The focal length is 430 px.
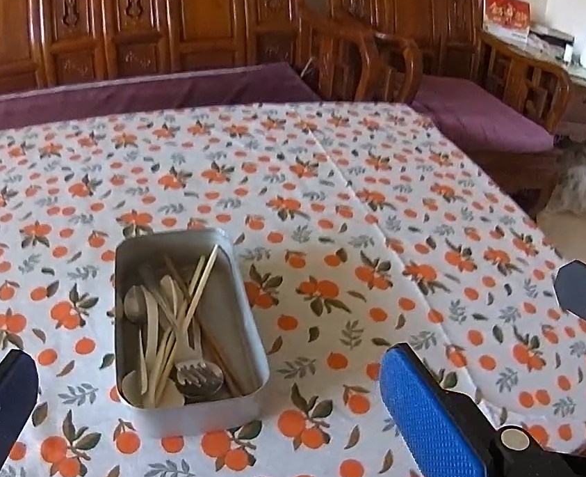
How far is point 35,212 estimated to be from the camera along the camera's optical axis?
0.528m

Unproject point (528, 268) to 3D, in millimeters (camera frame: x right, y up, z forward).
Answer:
(346, -43, 553)

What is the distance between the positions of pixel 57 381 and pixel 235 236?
279 millimetres

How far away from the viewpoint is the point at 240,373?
0.382m

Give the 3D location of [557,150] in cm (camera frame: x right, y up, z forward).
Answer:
(95.3, 29.4, 128.5)

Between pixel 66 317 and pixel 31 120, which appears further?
pixel 31 120

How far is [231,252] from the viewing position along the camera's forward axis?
443mm

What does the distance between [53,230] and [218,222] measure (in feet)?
0.736

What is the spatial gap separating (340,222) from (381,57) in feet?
2.575

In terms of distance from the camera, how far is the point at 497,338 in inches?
17.67

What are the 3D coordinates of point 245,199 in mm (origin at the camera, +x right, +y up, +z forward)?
(-67, 55, 603)

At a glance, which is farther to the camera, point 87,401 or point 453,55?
point 453,55

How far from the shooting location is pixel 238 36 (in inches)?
53.77

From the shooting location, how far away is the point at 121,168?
63.9cm

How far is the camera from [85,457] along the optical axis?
0.290 metres

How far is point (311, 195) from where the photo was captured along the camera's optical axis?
2.054ft

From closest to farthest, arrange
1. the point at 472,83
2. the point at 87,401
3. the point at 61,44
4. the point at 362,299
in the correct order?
the point at 87,401 → the point at 362,299 → the point at 61,44 → the point at 472,83

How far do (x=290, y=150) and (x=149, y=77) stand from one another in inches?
32.26

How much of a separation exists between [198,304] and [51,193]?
1.058ft

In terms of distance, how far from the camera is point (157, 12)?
1249 millimetres

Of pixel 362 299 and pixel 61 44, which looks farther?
pixel 61 44

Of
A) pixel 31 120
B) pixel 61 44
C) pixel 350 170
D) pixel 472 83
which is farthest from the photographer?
pixel 472 83

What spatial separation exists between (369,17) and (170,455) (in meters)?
1.585
